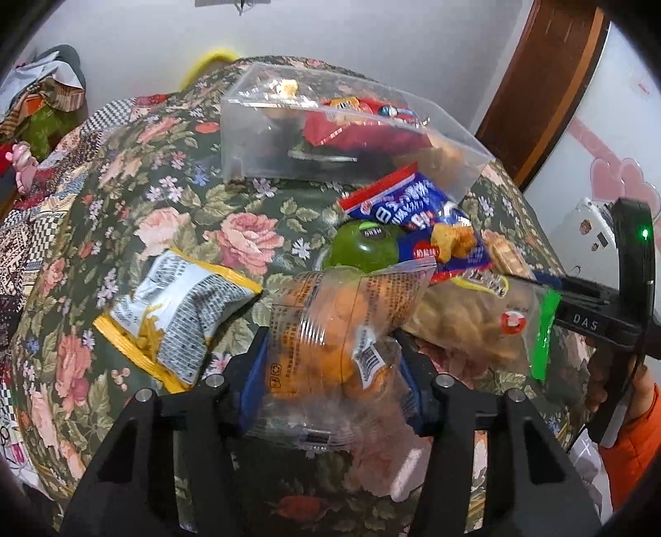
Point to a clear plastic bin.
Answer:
(331,136)

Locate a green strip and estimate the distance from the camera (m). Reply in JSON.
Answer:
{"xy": [545, 335], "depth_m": 0.098}

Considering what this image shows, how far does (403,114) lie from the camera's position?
20.0 centimetres

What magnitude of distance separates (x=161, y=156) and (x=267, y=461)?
0.260m

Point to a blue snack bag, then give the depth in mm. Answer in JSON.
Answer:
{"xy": [417, 223], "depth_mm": 157}

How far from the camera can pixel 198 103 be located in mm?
349

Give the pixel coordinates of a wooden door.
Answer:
(536, 83)

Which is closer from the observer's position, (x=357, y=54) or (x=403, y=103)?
(x=403, y=103)

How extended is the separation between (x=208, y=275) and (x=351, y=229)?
0.085m

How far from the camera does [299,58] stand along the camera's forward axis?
0.577 meters

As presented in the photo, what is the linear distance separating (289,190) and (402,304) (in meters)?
0.143

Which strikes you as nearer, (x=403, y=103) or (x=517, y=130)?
(x=403, y=103)

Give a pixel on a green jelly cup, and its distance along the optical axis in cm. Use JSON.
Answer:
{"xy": [363, 248], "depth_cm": 14.3}

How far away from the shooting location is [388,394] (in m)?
0.088

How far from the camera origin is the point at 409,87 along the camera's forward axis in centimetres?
144.3

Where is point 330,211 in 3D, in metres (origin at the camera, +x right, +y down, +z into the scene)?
(-0.001, -0.044, 0.199)

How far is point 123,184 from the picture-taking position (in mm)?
179

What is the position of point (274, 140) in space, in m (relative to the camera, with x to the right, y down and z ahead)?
(-0.044, -0.098, 0.175)

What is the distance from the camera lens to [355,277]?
0.112 meters

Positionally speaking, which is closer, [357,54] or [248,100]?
[248,100]

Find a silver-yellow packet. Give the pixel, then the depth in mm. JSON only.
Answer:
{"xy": [182, 314], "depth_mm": 100}

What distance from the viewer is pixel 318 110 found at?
15.7 cm

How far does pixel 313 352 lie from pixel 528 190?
148.4 centimetres
